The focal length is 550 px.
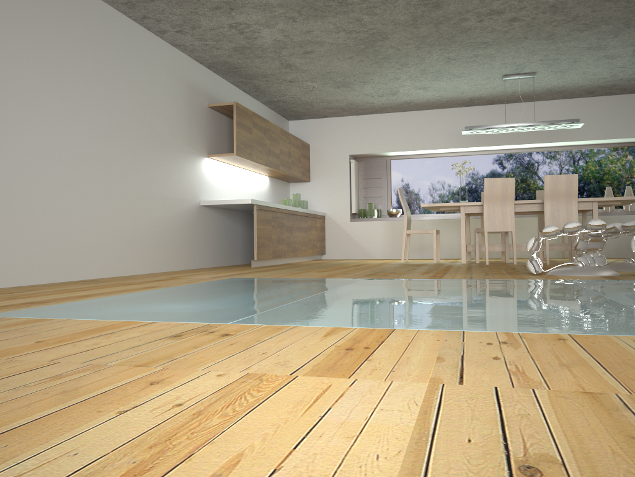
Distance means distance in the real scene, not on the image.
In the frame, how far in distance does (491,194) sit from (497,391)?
228 inches

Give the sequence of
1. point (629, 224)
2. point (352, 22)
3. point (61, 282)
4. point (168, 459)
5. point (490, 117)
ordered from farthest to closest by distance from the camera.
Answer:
point (490, 117)
point (352, 22)
point (629, 224)
point (61, 282)
point (168, 459)

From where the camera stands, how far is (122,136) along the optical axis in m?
5.11

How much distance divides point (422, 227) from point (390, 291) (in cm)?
609

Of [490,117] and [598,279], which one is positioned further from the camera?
[490,117]

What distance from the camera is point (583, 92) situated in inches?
319

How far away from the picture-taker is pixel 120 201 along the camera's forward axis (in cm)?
506

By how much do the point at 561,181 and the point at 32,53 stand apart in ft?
17.7

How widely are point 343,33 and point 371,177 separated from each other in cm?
419

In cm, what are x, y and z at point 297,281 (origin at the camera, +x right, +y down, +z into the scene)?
(-14, 43, 400)

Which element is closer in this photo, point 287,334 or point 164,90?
point 287,334

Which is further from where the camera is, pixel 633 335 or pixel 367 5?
pixel 367 5

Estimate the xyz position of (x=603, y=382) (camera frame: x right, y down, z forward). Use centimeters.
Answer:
(56, 31, 107)

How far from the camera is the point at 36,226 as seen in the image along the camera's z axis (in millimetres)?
4079

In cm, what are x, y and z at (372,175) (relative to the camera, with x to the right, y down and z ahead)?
(97, -82, 967)

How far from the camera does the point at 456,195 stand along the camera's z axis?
931 cm

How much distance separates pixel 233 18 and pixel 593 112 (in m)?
5.89

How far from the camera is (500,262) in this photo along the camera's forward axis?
7098mm

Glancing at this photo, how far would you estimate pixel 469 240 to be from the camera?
773 cm

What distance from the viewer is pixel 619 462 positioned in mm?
682

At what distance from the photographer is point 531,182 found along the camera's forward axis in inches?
354

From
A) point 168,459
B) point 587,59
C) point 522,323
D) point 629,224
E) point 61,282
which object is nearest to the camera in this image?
point 168,459

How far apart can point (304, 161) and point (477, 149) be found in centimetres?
287
